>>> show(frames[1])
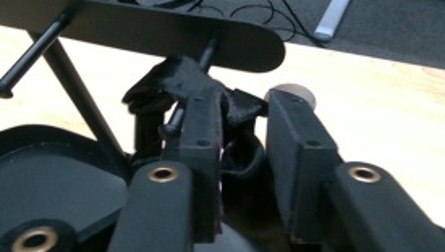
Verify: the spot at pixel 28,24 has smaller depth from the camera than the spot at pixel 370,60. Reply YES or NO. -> YES
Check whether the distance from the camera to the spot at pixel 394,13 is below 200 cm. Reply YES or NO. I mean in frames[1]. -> YES
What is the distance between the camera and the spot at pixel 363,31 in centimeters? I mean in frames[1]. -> 133.6
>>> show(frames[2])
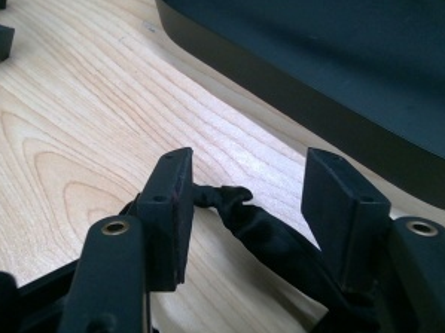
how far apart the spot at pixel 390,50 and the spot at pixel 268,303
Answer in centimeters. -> 15.8
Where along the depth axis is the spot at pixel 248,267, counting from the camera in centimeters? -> 13.3
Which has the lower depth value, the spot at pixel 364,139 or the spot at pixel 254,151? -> spot at pixel 364,139
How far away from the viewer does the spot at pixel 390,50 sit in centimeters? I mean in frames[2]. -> 18.7
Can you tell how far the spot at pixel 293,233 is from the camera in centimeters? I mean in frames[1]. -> 8.2
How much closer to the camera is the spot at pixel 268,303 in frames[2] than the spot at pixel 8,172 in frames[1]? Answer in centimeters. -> 19.5
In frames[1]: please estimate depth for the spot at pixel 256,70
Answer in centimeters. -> 12.3
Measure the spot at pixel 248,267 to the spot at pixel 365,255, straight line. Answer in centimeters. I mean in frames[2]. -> 6.5
